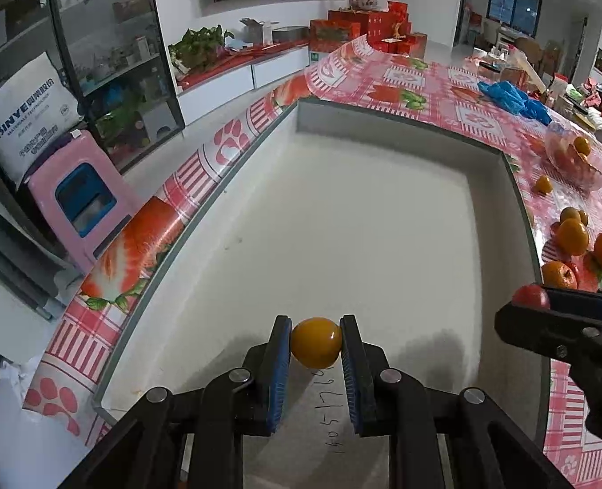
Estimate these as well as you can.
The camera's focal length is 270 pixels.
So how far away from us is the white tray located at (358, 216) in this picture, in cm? It's roughly 19.5 centimetres from the lens.
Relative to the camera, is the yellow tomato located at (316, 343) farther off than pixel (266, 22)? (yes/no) no
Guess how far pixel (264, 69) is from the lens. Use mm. I'd say 1538 millimetres.
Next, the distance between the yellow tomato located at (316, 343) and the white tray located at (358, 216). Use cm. Straight line: 11.2 centimetres.
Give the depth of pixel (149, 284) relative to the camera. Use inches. The camera is 5.0 inches from pixel (149, 284).
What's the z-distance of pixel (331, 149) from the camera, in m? 0.248 metres.
